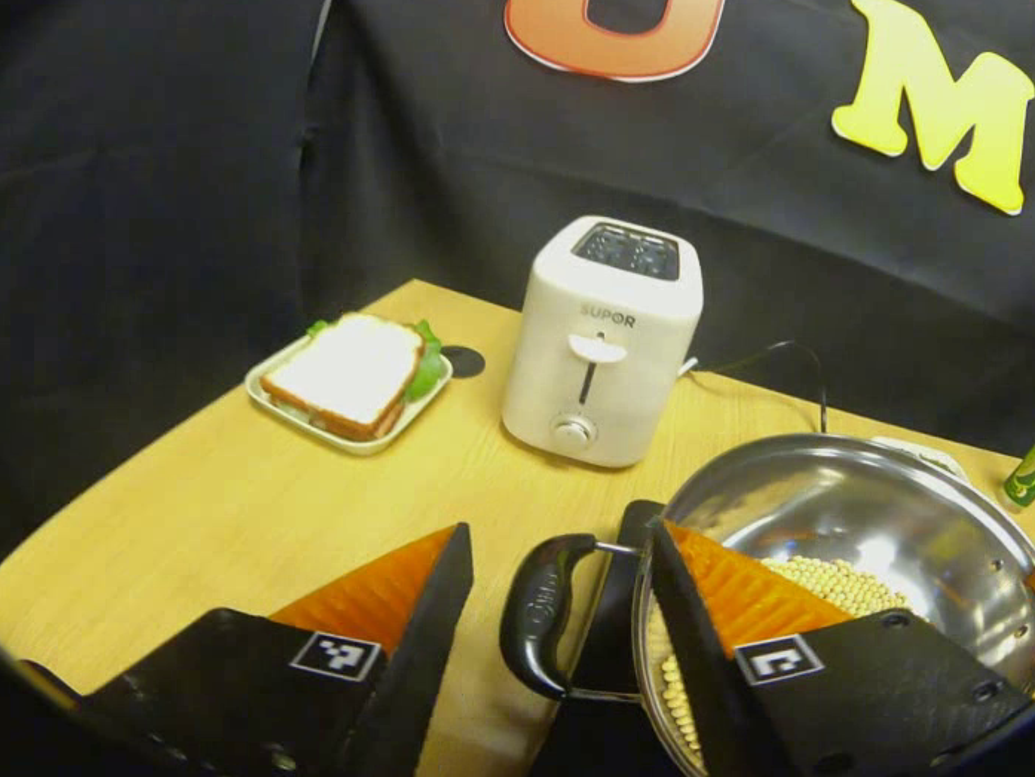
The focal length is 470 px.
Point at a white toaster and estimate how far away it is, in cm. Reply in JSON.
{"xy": [611, 308], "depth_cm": 28.3}
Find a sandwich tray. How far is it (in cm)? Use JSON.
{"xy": [260, 397], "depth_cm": 29.0}
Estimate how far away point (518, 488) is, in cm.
30.2
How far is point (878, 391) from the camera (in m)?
0.572
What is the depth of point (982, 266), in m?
0.476
